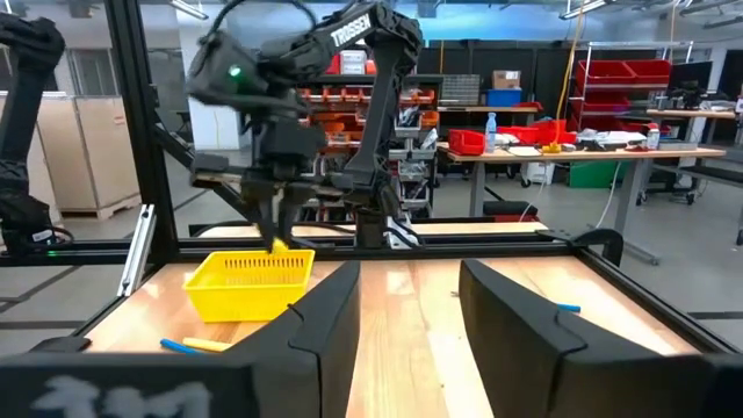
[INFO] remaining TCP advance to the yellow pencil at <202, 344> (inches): 9.8
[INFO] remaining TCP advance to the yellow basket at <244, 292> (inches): 11.6
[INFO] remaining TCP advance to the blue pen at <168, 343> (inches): 9.8
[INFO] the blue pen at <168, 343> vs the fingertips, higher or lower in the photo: lower
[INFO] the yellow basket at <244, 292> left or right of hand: left
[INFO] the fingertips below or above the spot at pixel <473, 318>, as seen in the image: above
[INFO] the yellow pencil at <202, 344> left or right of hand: left
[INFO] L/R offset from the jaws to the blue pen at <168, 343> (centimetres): left 24.8
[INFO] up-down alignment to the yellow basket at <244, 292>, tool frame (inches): down 7.8
